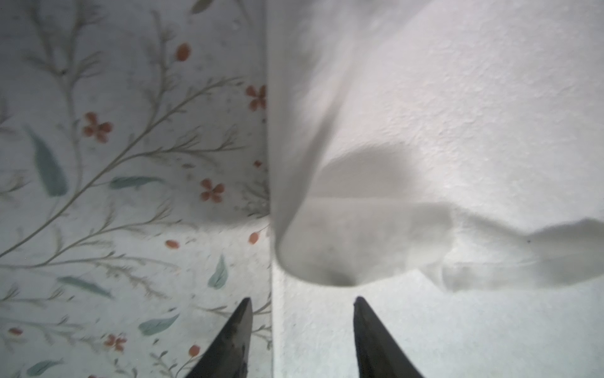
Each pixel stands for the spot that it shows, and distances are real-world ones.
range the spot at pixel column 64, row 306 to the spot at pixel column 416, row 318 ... 24 centimeters
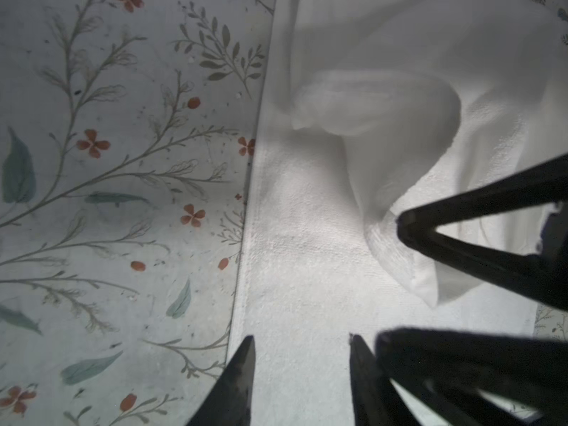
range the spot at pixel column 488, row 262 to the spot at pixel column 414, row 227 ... 4 centimeters
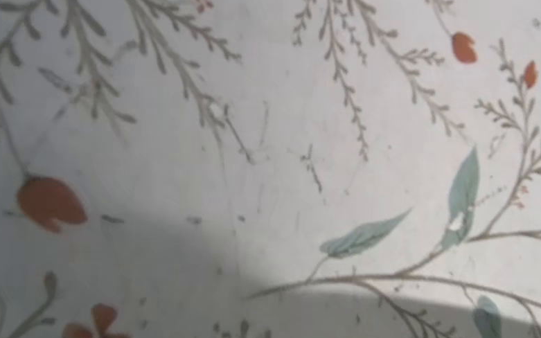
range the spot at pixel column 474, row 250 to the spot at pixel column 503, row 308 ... 2 centimeters
